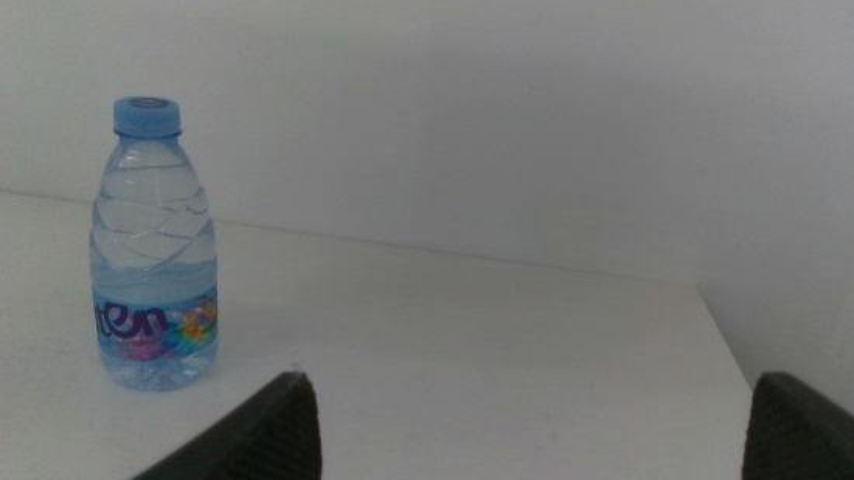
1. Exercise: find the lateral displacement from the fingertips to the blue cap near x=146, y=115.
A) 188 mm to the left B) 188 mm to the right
A)
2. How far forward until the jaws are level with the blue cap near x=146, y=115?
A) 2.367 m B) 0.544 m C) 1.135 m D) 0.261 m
D)
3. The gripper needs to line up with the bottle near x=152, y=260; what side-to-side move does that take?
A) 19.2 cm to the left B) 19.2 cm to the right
A)
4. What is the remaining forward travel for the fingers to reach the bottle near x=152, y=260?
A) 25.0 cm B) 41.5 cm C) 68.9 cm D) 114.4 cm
A)
